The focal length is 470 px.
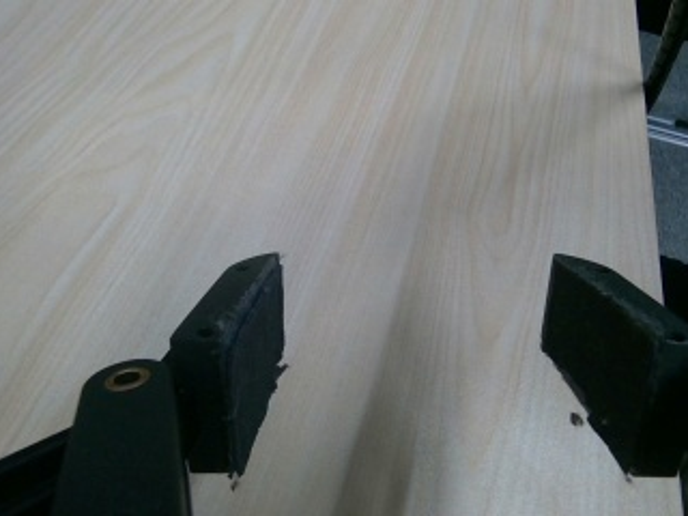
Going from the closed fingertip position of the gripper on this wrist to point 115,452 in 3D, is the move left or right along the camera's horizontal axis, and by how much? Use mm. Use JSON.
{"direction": "left", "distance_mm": 43}

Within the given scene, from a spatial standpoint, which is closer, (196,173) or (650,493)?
(650,493)

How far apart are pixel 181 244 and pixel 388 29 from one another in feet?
0.603

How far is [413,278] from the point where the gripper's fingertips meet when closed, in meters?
0.075

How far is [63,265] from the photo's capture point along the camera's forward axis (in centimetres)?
18.6

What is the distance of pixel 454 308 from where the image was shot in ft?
0.591

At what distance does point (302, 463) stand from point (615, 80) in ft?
0.880

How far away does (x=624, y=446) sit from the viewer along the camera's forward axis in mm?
73

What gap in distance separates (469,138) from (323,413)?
0.152m

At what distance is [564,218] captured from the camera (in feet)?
0.677

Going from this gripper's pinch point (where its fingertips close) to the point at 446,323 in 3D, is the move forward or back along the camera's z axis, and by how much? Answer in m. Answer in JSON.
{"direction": "forward", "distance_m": 0.064}

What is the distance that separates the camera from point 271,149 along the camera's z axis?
223mm

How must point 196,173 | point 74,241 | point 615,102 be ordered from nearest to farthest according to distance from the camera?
point 74,241 < point 196,173 < point 615,102

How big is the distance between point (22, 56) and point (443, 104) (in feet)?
0.726

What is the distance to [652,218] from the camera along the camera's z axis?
0.683 feet

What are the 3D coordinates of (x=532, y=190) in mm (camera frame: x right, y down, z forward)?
(89, -32, 215)

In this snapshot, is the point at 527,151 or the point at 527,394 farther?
the point at 527,151

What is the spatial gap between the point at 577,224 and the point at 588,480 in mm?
108

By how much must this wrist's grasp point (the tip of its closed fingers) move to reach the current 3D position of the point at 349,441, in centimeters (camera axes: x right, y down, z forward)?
(-1.5, 5.3, 4.0)

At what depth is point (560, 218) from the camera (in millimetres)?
206

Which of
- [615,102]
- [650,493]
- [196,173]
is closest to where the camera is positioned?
[650,493]

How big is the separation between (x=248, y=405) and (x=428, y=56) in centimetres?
24.4

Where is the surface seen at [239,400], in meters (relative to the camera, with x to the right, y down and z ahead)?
(-0.016, 0.023, 0.075)

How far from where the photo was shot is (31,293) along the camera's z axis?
0.588ft

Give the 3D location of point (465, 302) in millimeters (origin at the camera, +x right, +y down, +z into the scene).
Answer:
(48, 17, 182)

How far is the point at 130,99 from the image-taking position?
0.238 meters
